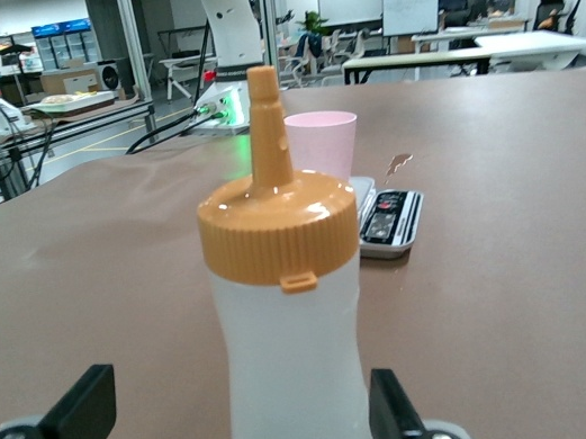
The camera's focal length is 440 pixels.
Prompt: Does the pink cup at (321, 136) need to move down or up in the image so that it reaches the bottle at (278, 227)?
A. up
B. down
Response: B

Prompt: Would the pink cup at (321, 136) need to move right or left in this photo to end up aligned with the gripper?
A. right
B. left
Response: B

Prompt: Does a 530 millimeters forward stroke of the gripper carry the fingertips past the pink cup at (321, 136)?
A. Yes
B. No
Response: A

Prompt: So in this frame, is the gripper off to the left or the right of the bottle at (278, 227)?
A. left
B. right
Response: A

